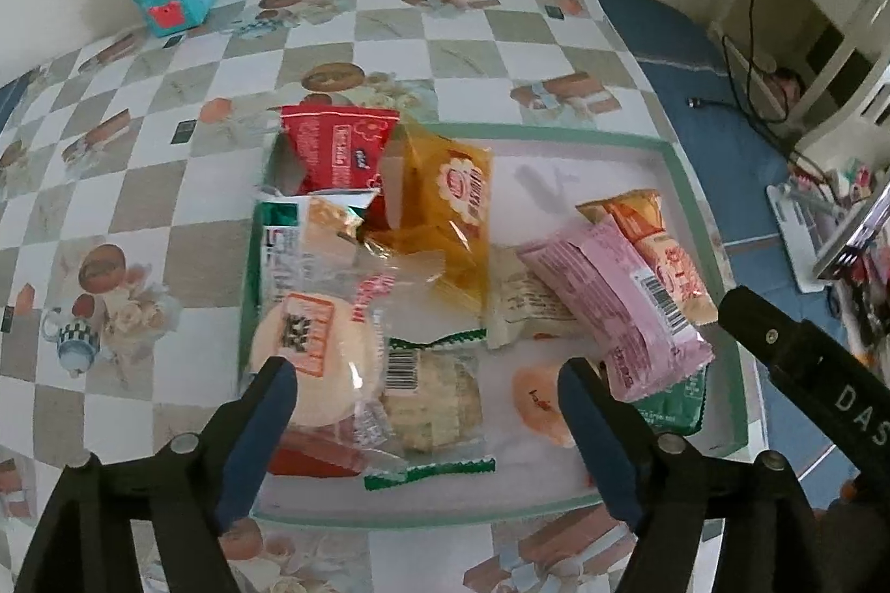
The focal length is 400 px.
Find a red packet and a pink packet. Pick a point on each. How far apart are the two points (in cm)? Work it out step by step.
Red packet: pixel (341, 148), depth: about 22.3 cm
Pink packet: pixel (609, 291), depth: about 17.7 cm
Offset across the image: about 15.8 cm
Depth offset = 22.3 - 17.7 = 4.6 cm
Distance = sqrt(offset across the image^2 + depth offset^2) = sqrt(15.8^2 + 4.6^2) = 16.5 cm
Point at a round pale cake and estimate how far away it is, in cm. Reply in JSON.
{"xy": [315, 350], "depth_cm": 14.5}
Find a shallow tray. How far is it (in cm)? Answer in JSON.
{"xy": [556, 132], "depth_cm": 26.2}
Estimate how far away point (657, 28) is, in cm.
39.0
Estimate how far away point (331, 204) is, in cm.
19.5
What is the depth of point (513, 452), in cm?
19.9
